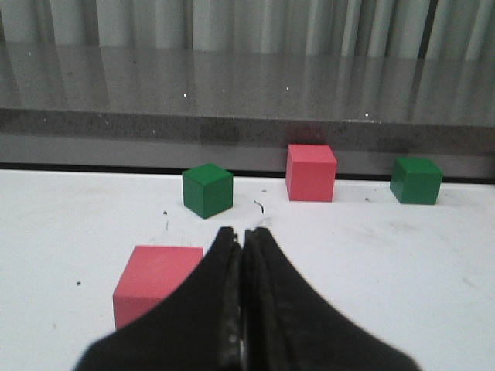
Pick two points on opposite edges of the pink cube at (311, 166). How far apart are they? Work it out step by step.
Physical span ~ 8.1 cm
Endpoints: (310, 200), (312, 144)
Span in pixels = sqrt((312 - 310)**2 + (200 - 144)**2) = 56 px
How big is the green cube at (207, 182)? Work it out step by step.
Physical span ~ 7.1 cm
Endpoints: (207, 164), (207, 217)
Span in pixels = 217 - 164 = 53 px
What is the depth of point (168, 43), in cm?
109.0
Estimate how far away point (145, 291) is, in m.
0.273
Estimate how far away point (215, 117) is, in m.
0.549
